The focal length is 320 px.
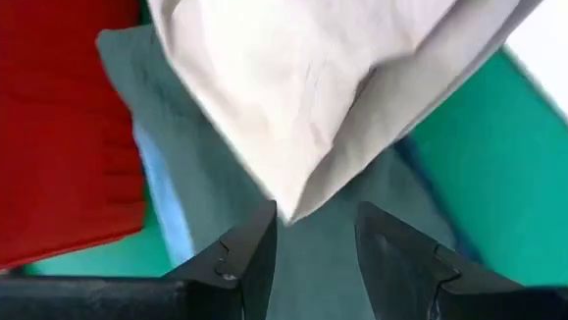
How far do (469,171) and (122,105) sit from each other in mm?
362

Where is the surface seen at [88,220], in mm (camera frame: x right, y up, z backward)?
(-213, -66, -339)

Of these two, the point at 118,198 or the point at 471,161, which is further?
the point at 118,198

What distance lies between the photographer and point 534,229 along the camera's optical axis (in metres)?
0.24

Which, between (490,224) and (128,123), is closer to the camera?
(490,224)

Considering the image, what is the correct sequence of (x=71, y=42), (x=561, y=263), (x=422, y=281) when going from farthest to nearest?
(x=71, y=42) > (x=561, y=263) > (x=422, y=281)

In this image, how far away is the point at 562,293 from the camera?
0.04 meters

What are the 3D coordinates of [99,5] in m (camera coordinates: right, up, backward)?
(-0.205, 0.172, -0.346)

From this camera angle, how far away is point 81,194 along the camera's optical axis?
325mm

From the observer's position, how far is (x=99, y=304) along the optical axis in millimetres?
35

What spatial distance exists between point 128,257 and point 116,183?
11.5 cm

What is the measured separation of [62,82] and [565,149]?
0.44 metres

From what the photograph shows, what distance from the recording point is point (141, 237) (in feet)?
1.33

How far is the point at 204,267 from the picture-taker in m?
0.06

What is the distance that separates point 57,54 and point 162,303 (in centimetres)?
35.7

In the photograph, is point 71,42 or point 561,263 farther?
point 71,42

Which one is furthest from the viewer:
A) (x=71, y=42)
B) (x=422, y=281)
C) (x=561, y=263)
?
(x=71, y=42)

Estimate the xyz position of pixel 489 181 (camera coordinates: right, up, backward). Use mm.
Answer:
(165, -17, -257)

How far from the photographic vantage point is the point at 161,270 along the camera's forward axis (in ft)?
1.28

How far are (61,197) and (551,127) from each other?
0.43 metres

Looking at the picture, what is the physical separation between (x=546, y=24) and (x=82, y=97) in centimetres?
42.0

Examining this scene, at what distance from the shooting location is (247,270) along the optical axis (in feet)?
0.21

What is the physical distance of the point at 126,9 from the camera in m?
0.38
